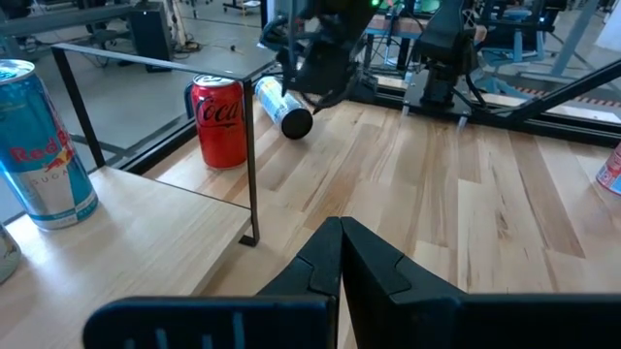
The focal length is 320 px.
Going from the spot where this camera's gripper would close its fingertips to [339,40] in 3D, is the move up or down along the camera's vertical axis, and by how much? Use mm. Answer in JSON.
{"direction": "up", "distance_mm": 190}

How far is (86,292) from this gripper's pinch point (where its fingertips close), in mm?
229

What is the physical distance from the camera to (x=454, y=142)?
53.9 centimetres

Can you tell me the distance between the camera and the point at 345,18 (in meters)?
0.376

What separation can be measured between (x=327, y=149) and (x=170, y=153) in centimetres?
24.0

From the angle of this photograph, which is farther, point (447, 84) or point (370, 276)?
point (447, 84)

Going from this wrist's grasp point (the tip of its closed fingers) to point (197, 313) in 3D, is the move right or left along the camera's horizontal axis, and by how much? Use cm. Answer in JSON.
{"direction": "left", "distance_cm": 2.3}

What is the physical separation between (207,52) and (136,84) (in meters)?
0.967

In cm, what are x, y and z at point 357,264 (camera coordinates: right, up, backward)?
(1.1, -2.2, -7.9)

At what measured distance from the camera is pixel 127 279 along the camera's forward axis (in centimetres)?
24.5

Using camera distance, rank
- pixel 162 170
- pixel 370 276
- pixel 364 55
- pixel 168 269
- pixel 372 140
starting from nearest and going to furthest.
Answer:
1. pixel 370 276
2. pixel 168 269
3. pixel 162 170
4. pixel 372 140
5. pixel 364 55

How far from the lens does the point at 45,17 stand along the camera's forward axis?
2.786 metres

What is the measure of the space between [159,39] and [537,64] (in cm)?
413.1

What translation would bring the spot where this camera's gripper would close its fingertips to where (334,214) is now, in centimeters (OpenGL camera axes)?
(1.6, -2.6, -27.1)

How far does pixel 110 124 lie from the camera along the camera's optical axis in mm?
2381

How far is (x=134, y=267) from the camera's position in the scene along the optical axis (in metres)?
0.254

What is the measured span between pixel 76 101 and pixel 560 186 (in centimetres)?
61.4

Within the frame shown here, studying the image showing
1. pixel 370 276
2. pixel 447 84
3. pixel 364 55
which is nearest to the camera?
pixel 370 276

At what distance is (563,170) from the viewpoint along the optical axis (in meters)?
0.481

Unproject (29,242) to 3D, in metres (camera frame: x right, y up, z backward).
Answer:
(-0.244, -0.057, -0.268)

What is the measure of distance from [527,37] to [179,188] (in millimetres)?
3016

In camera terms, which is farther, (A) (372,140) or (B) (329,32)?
(A) (372,140)

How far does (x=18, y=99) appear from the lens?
223 millimetres

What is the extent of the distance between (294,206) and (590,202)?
1.305 ft

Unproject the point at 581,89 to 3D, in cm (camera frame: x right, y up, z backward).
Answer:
(44.4, 14.5, -51.2)

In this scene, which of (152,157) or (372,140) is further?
(372,140)

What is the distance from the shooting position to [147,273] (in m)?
0.250
